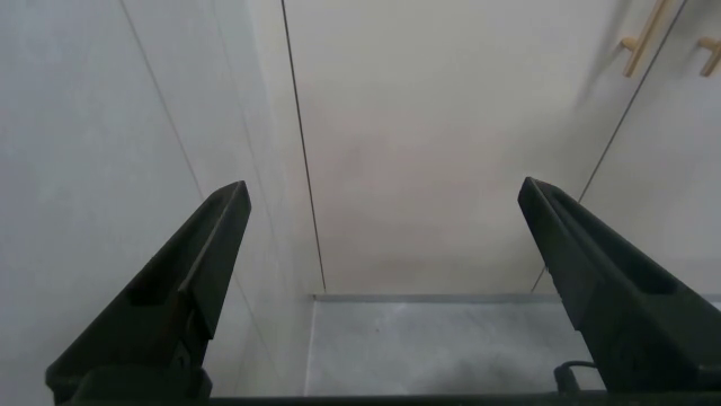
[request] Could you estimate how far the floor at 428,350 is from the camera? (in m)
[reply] The camera is 0.725 meters from the floor at 428,350.
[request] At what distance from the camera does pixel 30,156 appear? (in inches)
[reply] The depth is 4.8 inches.
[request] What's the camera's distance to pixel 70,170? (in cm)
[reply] Roughly 13.7 centimeters.
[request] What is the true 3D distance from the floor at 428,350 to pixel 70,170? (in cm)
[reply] Estimated: 70.4 centimeters.
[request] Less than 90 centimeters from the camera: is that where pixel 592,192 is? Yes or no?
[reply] Yes
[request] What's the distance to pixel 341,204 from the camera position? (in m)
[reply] Roughly 0.541 meters.
